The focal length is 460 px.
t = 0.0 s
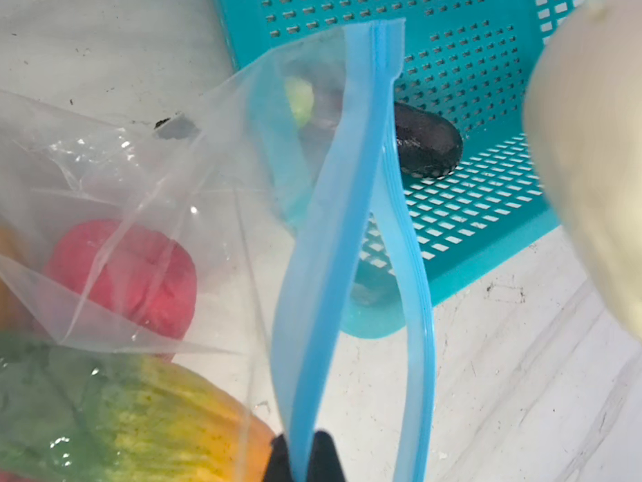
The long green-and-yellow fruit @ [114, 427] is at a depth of 16.2 centimetres.
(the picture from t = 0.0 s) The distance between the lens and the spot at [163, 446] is 16.2 centimetres.
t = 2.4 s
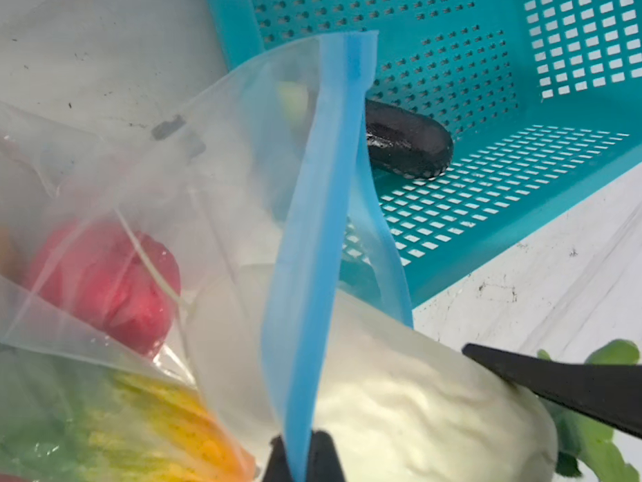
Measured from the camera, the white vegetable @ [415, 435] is 11.9 centimetres away.
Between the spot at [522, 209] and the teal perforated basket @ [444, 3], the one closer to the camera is the spot at [522, 209].
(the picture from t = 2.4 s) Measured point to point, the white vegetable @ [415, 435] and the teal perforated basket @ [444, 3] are 34.6 centimetres apart.
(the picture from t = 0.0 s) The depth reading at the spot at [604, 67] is 8.4 centimetres.
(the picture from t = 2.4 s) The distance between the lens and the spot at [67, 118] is 23.9 centimetres.
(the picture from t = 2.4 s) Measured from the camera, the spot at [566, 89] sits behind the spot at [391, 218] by 10.4 centimetres.
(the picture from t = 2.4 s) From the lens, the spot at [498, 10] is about 40.5 centimetres away.
